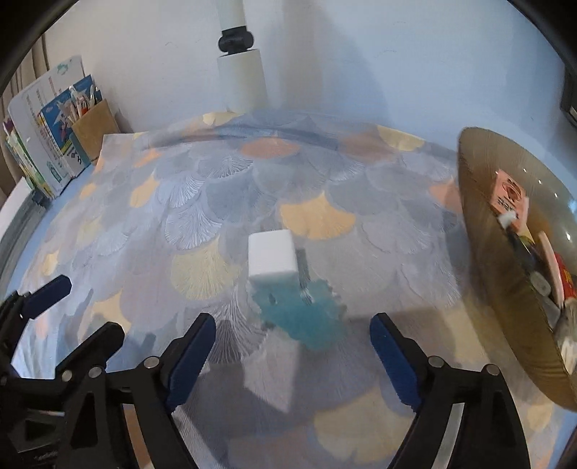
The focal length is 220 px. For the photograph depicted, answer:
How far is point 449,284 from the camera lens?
124 millimetres

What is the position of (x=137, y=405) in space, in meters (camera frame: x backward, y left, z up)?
(-0.044, 0.047, -0.046)

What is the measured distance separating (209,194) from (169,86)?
0.28 m

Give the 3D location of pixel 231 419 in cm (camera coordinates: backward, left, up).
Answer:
(-9.3, 3.2, -8.8)

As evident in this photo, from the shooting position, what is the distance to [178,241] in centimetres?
15.9

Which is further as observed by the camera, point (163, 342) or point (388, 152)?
point (388, 152)

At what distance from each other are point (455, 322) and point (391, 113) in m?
0.25

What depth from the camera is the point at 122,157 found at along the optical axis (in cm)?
26.9

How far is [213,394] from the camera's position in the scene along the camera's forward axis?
100 mm

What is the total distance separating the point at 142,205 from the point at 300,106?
0.764 feet

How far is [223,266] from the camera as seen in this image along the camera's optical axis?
0.15 metres

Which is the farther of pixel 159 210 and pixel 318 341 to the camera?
pixel 159 210

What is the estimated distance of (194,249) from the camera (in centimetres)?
15.5

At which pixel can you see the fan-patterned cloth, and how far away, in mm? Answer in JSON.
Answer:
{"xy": [202, 202], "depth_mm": 169}

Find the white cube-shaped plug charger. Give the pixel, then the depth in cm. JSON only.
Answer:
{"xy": [272, 256], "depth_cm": 11.7}

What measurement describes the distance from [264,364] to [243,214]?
0.359 ft

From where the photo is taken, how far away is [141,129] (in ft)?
1.09

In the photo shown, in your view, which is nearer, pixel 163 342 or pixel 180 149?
pixel 163 342

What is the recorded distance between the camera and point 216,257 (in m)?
0.15
